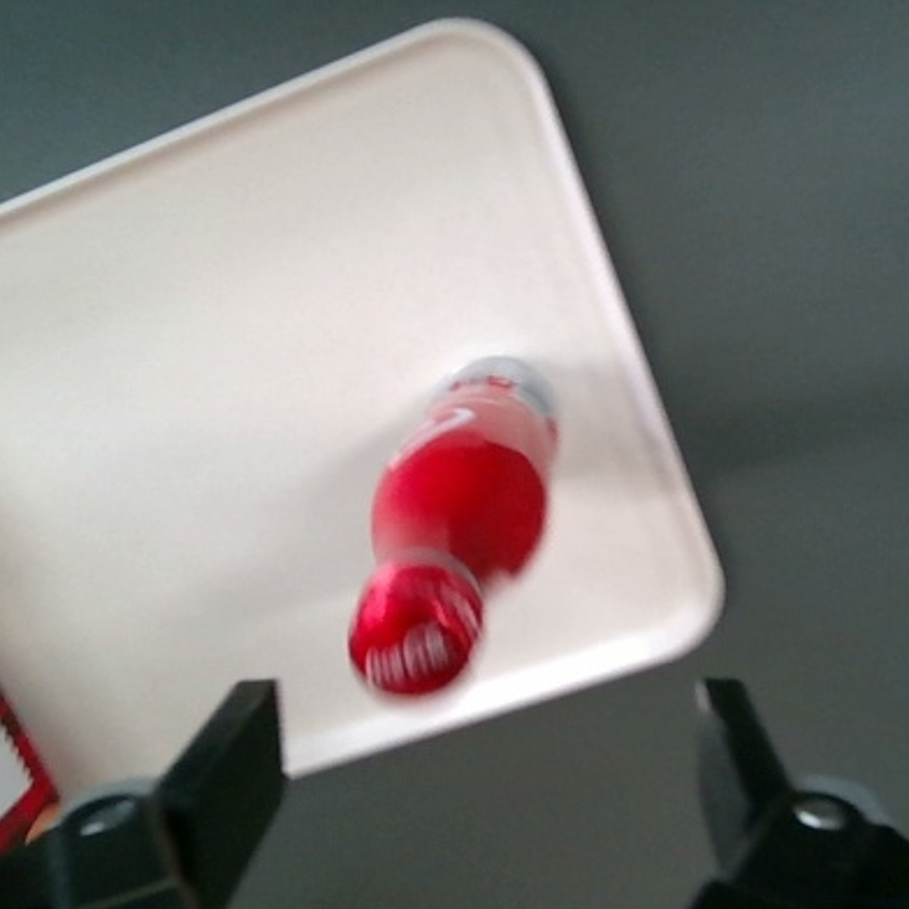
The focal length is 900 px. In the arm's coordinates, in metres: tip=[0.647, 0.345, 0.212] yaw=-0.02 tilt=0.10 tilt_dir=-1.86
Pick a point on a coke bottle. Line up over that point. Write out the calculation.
Coke bottle: pixel (451, 520)
Spot straight below the gripper: (504, 549)
Error right in the image ≈ -0.013 m
Error up in the image ≈ 0.008 m
Image right, in the arm's axes = (cos(yaw), sin(yaw)) = (cos(-0.02), sin(-0.02)) = (1.000, -0.020)
Image up, in the arm's axes = (-sin(yaw), cos(yaw)) = (0.020, 1.000)
Move = error right × image right + error up × image up = -0.013 × (1.000, -0.020) + 0.008 × (0.020, 1.000) = (-0.013, 0.008) m
Goal = tip + move = (0.647, 0.345) + (-0.013, 0.008) = (0.634, 0.353) m
Distance to move = √((-0.013)² + 0.008²) = 0.015 m
Already lined up (within 0.02 m)? 0.015 < 0.02, so yes
